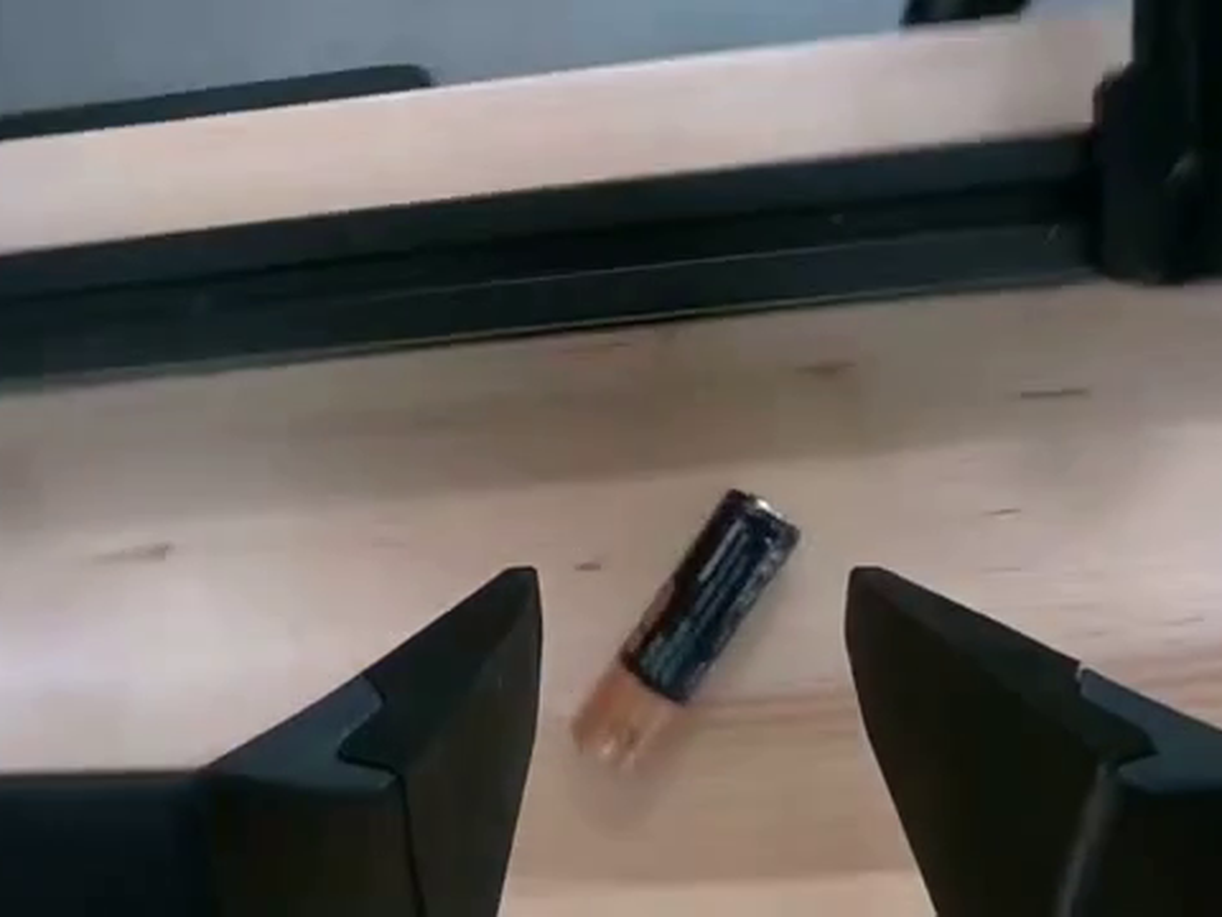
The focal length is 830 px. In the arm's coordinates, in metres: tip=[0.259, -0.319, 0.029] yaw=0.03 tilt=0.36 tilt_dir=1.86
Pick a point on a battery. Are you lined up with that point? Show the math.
Battery: pixel (691, 625)
Spot straight below the gripper: (710, 576)
Error right in the image ≈ -0.003 m
Error up in the image ≈ -0.008 m
Image right, in the arm's axes = (cos(yaw), sin(yaw)) = (cos(0.03), sin(0.03)) = (1.000, 0.030)
Image up, in the arm's axes = (-sin(yaw), cos(yaw)) = (-0.030, 1.000)
Move = error right × image right + error up × image up = -0.003 × (1.000, 0.030) + (-0.008) × (-0.030, 1.000) = (-0.003, -0.008) m
Goal = tip + move = (0.259, -0.319) + (-0.003, -0.008) = (0.256, -0.327) m
Length of the move = √((-0.003)² + (-0.008)²) = 0.009 m
Lined up (within 0.02 m)? 0.009 < 0.02, so yes
